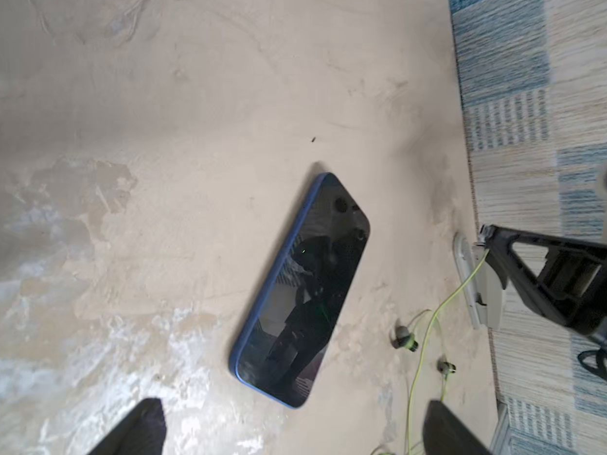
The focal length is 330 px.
Q1. Tell me the distance from the camera to the blue-edged black phone. (Unit: inches)
A1. It's 8.0 inches away.

Q2. Along its longest axis, how long is the blue-edged black phone, in inches?
A2. Around 5.7 inches long.

